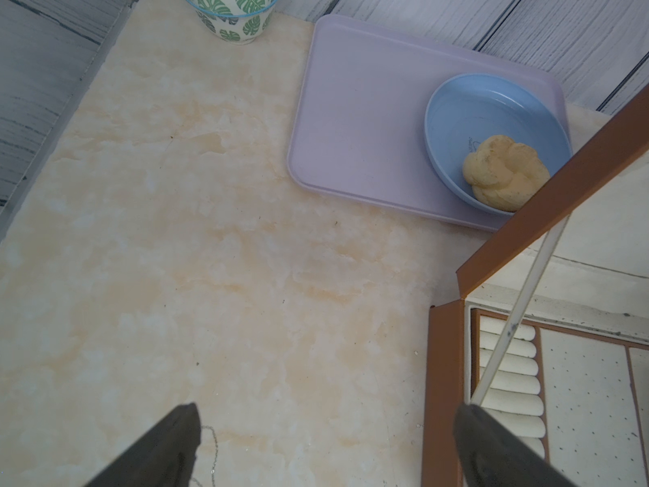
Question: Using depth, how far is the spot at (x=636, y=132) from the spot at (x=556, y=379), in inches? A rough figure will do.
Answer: Approximately 8 in

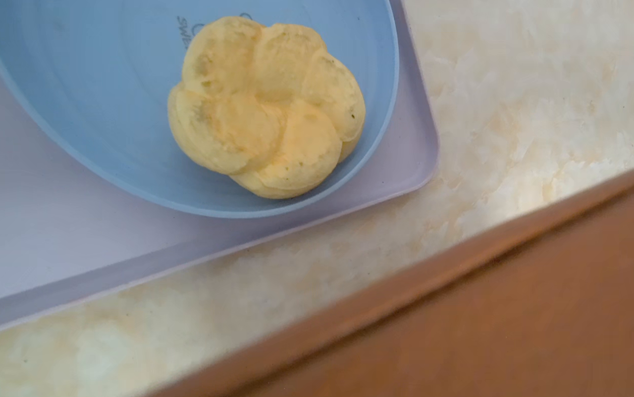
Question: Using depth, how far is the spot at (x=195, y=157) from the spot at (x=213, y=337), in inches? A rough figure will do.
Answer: Approximately 4 in

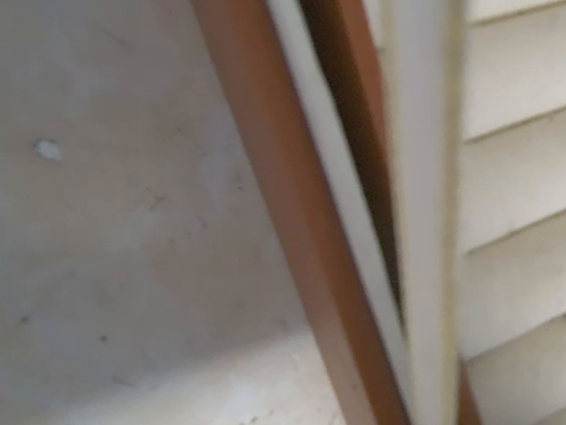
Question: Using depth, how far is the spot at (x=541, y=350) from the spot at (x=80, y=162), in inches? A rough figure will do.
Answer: Approximately 4 in

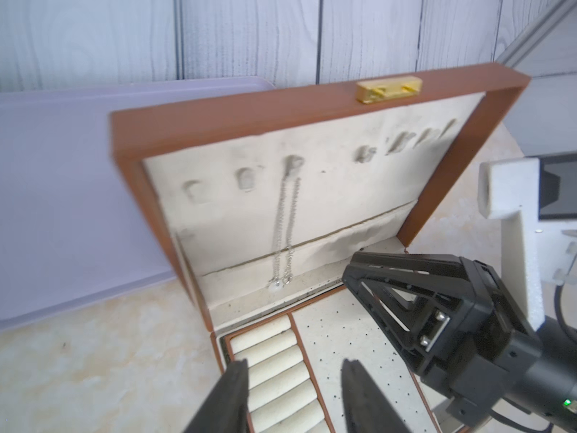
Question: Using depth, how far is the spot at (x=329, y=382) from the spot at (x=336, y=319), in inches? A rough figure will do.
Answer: Approximately 2 in

